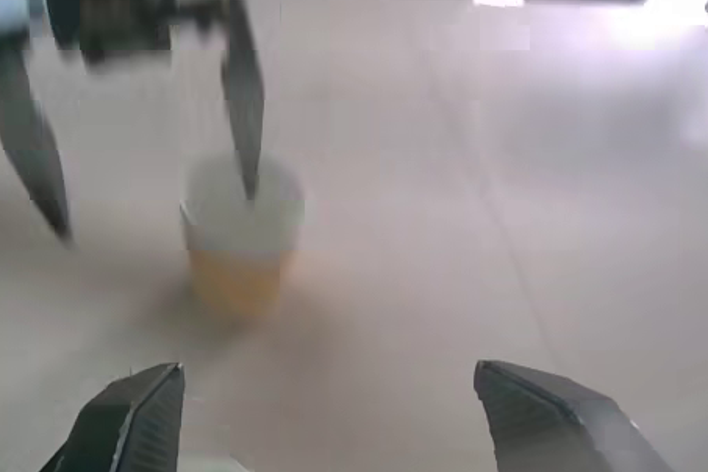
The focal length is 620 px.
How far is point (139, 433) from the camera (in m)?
0.076
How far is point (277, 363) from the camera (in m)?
0.372
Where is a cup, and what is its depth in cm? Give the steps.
Pixel: (236, 278)
Edges: (185, 238), (296, 238)
Size in the image = 296 − 185 = 111 px
Physical size ≈ 5.9 cm
Distance from the camera = focal length × physical size ÷ size in the image = 620 × 5.9 ÷ 111 = 33.0 cm
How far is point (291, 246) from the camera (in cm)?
33.1
